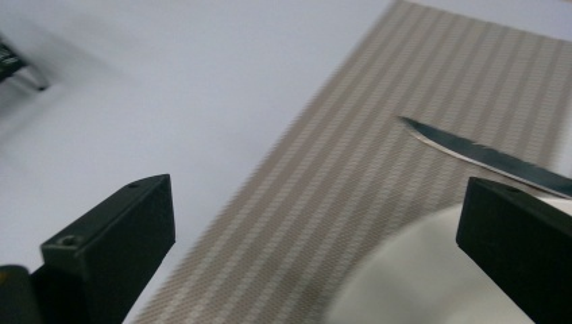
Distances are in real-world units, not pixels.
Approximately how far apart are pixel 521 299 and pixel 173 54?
27.6cm

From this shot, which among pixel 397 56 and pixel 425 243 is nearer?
pixel 425 243

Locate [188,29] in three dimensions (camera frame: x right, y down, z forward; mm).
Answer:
(-92, -125, 275)

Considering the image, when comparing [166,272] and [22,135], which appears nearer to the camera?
[166,272]

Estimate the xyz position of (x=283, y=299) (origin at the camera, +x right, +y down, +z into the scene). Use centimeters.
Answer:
(-0.1, 7.0, 15.0)

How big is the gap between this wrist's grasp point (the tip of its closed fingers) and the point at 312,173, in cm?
7.2

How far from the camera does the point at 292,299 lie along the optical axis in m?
0.149

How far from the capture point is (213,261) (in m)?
0.163

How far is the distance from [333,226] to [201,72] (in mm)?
166

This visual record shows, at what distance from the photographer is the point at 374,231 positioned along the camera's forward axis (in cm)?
16.2

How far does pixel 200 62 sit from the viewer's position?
24.9 cm

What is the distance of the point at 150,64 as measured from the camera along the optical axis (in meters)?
0.256

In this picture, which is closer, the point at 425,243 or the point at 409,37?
the point at 425,243

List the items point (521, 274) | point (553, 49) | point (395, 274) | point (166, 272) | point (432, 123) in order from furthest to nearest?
point (553, 49) → point (432, 123) → point (166, 272) → point (395, 274) → point (521, 274)

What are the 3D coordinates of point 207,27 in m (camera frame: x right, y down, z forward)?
(-0.073, -0.126, 0.274)

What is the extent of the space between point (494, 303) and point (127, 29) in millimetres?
355

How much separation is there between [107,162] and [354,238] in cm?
17.5

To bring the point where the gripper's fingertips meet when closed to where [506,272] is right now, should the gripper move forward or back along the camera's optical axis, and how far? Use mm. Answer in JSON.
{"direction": "back", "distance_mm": 37}

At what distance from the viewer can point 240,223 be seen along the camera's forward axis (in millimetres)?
173

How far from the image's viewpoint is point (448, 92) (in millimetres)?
207

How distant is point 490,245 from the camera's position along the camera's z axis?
0.081 metres

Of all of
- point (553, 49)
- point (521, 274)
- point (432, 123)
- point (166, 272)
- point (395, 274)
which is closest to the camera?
point (521, 274)

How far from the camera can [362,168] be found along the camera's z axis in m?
0.183

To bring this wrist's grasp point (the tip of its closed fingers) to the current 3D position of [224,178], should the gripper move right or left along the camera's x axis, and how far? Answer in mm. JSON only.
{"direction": "left", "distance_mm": 48}

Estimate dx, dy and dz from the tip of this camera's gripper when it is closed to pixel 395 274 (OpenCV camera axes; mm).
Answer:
(42, 46, 22)

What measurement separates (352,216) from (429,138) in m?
0.074

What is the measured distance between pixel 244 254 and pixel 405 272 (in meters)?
0.083
